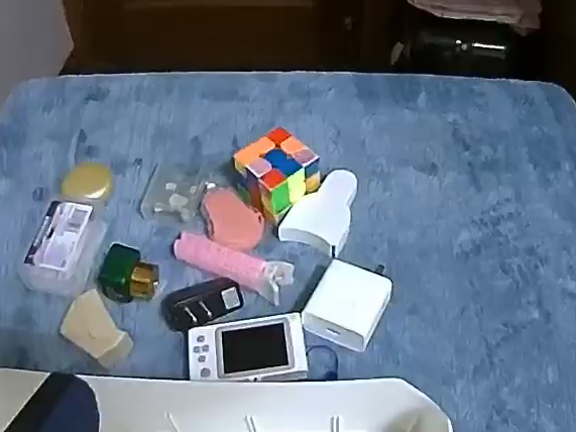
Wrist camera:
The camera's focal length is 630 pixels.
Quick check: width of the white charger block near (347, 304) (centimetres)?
5.5

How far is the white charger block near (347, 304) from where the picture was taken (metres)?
0.470

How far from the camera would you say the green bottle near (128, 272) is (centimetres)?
47.3

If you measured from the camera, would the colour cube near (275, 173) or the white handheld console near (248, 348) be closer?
white handheld console

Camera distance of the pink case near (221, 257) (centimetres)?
50.1

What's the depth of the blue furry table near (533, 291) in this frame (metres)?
0.513

